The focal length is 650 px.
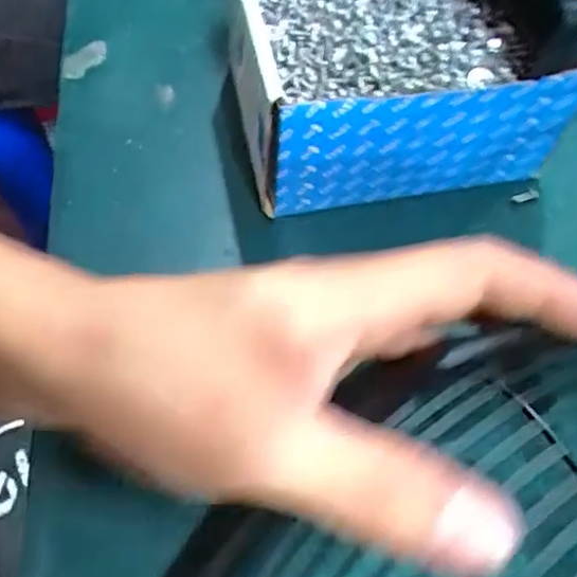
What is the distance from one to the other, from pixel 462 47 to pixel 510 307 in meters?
0.123

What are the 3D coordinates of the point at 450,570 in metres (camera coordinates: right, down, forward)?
(0.036, 0.063, 0.149)

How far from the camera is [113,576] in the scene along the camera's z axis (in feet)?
0.734

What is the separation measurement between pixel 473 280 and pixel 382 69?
0.373 feet

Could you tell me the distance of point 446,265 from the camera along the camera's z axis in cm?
18.2

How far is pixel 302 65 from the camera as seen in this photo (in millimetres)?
254

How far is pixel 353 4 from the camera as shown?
27.0 centimetres

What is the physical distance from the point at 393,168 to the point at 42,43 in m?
0.401

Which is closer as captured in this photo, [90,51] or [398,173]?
[398,173]

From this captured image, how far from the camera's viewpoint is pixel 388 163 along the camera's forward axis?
0.269 m

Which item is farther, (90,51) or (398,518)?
(90,51)

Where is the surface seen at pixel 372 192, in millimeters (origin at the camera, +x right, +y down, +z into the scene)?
(37, -43, 290)

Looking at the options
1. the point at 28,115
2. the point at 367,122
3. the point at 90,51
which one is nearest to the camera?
the point at 367,122

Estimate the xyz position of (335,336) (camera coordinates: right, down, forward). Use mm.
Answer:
(12, 12, 171)

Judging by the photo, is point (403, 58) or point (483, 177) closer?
point (403, 58)

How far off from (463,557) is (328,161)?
161 millimetres

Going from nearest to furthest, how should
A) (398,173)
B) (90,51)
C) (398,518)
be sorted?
(398,518) < (398,173) < (90,51)

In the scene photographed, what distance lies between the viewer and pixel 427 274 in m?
0.180

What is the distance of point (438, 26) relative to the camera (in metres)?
0.269

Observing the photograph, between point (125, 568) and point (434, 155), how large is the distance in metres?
0.198

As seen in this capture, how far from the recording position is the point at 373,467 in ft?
0.495

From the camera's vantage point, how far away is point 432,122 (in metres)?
0.251

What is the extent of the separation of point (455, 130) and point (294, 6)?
0.274ft
